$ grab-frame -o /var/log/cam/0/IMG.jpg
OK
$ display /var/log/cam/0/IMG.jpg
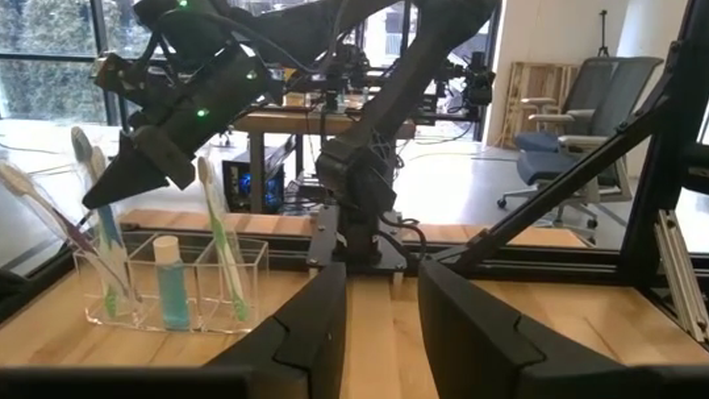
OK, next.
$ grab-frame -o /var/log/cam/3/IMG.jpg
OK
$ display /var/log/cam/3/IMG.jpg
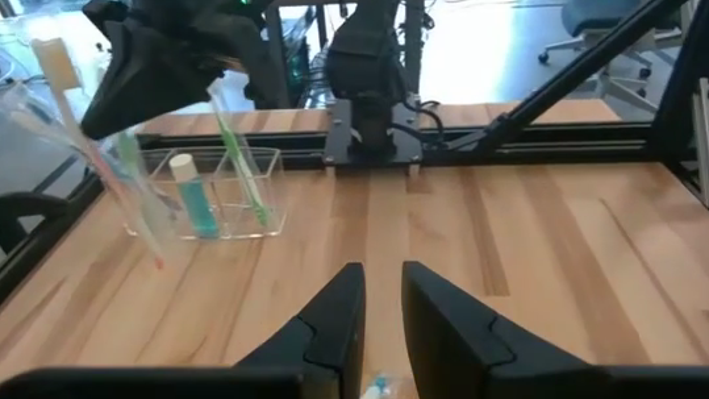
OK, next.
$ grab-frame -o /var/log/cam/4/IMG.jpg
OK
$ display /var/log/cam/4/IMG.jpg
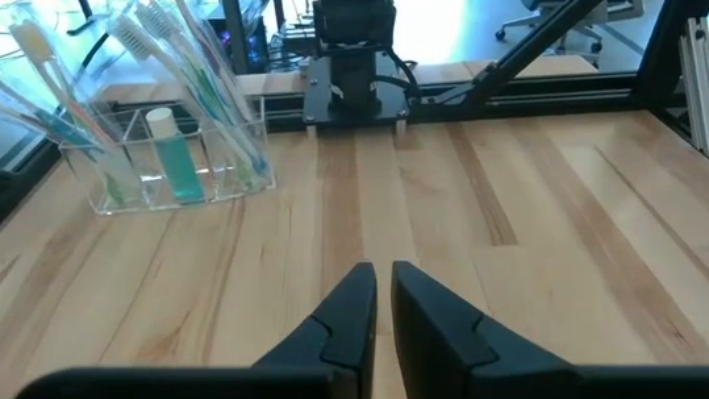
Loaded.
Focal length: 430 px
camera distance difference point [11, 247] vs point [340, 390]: 0.35 metres
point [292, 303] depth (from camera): 0.32 metres
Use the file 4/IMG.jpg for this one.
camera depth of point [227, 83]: 0.38 metres
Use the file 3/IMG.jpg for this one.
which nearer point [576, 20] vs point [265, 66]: point [265, 66]
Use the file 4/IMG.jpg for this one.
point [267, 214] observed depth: 0.41 metres
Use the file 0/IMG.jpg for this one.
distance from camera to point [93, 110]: 4.37 metres
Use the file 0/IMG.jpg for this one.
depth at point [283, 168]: 2.60 metres
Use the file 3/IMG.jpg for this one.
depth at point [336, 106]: 0.65 metres
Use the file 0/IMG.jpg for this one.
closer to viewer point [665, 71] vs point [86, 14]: point [665, 71]
